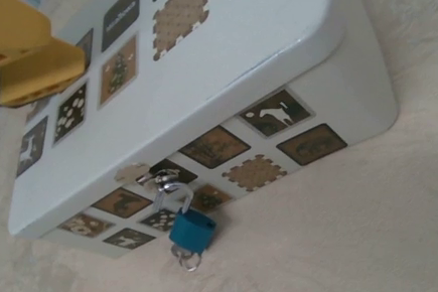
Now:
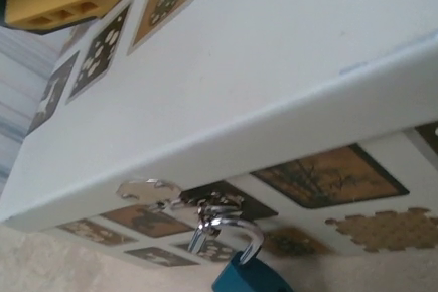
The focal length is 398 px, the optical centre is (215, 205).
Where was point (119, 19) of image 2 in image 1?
[80, 91]
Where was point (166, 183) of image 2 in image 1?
[142, 164]
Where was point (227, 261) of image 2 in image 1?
[173, 229]
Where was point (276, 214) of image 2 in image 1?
[197, 177]
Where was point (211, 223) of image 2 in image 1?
[164, 187]
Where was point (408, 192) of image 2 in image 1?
[250, 147]
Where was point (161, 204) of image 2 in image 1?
[138, 180]
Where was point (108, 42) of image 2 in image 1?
[76, 106]
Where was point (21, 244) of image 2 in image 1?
out of view
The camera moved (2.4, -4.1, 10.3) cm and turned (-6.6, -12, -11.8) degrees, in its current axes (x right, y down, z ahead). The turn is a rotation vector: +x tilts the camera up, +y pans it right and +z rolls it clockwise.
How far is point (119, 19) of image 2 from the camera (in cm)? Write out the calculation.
In image 1: (80, 91)
Lens distortion: small
Without the rotation = (80, 91) rotated by (6.6, 12, 11.8) degrees = (194, 28)
Shift in x = 194 - 119 = 75 px
Pixels from centre = 194 - 215 = -21 px
Depth = (focal length · move right - pixels from centre · move ahead) / shift = (398 · 2.4 - (-21) · 10.3) / 75 = (955.2 - (-216.3)) / 75 = 1171.5 / 75 = 15.6 cm
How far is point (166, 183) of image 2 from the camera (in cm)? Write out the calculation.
In image 1: (142, 164)
Lens distortion: small
Without the rotation = (142, 164) rotated by (6.6, 12, 11.8) degrees = (240, 112)
Shift in x = 240 - 166 = 74 px
Pixels from centre = 240 - 215 = 25 px
Depth = (focal length · move right - pixels from centre · move ahead) / shift = (398 · 2.4 - 25 · 10.3) / 74 = (955.2 - 257.5) / 74 = 697.7 / 74 = 9.4 cm
